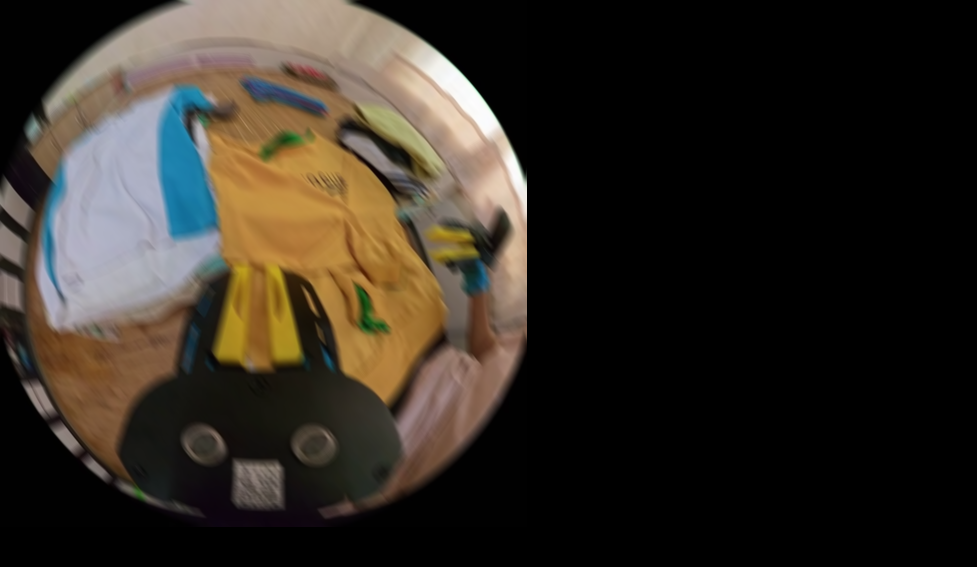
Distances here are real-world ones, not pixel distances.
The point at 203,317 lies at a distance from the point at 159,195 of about 23.8 centimeters.
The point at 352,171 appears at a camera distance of 31.9 centimeters.
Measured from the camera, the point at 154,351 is 59.0 centimeters away.
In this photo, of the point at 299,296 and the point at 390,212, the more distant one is the point at 390,212.
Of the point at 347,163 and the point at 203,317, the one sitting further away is the point at 347,163.
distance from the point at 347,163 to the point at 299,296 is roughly 43.0 centimeters
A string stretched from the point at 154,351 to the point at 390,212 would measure 107.1 centimeters.
